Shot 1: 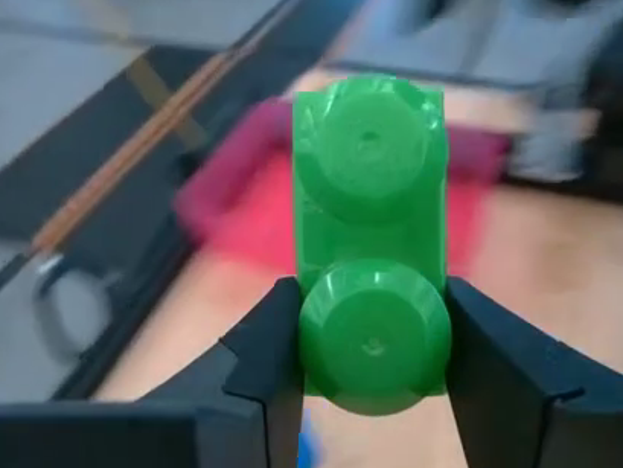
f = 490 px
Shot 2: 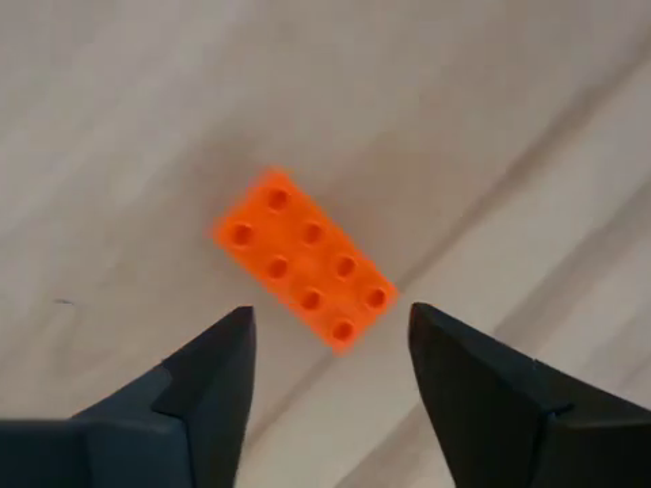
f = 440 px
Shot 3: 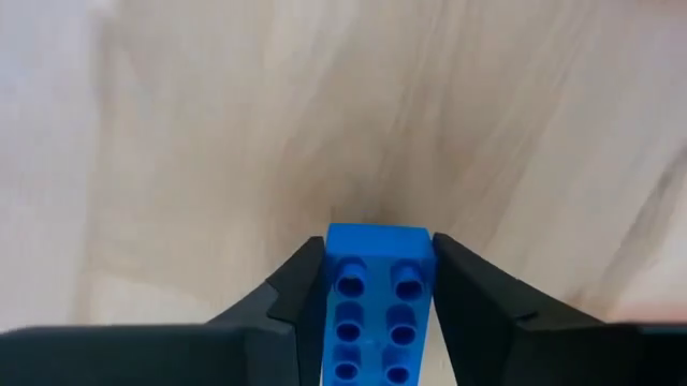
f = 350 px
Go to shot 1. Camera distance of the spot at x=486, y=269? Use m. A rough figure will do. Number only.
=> 0.43
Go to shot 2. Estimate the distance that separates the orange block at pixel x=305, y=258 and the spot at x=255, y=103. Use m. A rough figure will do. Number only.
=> 0.06
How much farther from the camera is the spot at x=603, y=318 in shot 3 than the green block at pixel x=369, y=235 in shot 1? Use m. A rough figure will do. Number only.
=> 0.05
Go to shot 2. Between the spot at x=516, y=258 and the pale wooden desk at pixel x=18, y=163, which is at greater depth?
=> spot at x=516, y=258
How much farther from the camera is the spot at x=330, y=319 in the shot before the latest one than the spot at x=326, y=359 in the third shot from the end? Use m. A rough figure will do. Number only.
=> 0.07
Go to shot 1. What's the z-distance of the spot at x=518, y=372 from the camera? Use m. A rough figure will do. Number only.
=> 0.07
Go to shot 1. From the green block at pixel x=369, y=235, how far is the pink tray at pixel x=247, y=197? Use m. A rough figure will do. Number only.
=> 0.44
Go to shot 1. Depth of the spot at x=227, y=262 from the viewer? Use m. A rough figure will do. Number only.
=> 0.46
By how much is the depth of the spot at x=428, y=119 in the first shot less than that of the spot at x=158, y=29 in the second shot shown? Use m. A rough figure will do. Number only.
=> 0.06
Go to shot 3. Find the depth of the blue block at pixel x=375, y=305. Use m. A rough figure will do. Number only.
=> 0.10
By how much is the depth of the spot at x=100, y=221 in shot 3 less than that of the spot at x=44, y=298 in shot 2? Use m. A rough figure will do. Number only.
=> 0.02
